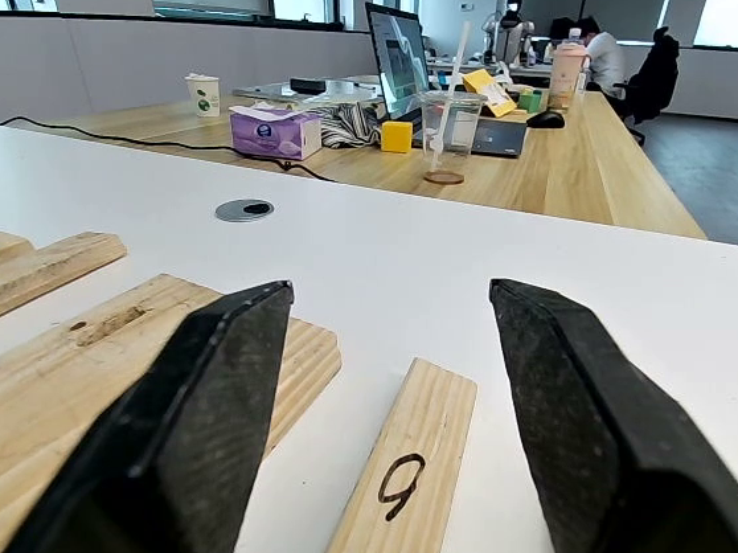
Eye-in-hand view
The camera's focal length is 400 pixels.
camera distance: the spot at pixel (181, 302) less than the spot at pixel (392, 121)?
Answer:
yep
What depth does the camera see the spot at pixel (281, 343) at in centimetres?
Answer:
about 9.6 centimeters
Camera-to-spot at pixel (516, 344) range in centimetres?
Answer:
about 8.4 centimeters
